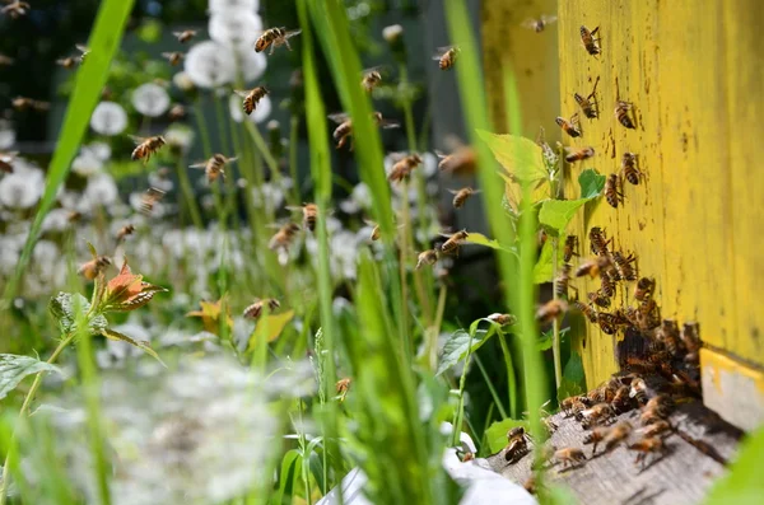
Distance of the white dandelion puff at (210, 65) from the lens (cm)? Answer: 118.7 cm
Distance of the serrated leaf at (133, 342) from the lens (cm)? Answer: 64.7 cm
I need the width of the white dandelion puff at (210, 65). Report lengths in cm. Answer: 4.3 cm
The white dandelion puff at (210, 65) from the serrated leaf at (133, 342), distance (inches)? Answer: 22.7 in
